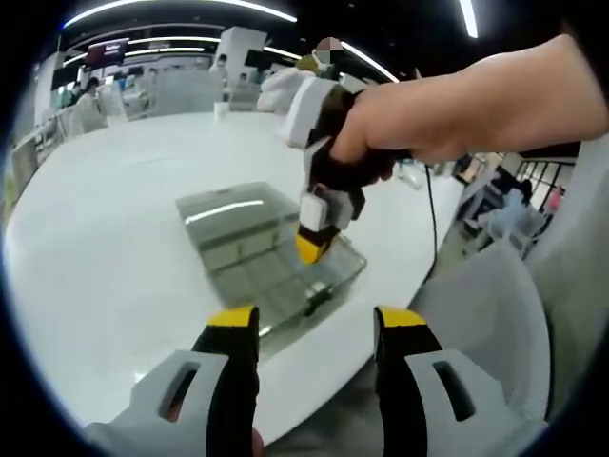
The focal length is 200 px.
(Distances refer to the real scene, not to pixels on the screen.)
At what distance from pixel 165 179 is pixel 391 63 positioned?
204.55 inches

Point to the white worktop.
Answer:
(114,248)

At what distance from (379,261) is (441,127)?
0.257 metres

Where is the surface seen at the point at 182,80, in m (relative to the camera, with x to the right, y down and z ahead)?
(-0.739, -0.801, 0.753)

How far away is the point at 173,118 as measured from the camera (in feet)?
2.281

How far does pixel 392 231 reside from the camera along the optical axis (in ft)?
1.315

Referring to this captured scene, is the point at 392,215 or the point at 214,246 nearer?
the point at 214,246

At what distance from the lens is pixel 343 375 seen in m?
0.161

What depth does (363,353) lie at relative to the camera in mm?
185

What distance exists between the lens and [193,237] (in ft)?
0.674

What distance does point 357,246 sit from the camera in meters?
0.333

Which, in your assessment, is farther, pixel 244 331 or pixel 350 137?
pixel 350 137

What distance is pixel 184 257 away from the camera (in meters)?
0.218

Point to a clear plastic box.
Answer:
(285, 270)

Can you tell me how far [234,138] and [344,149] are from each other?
590mm

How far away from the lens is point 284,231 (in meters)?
0.279

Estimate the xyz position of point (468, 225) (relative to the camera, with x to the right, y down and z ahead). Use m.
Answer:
(2.329, 0.049, 2.365)

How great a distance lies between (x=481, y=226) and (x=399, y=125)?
10.687 ft
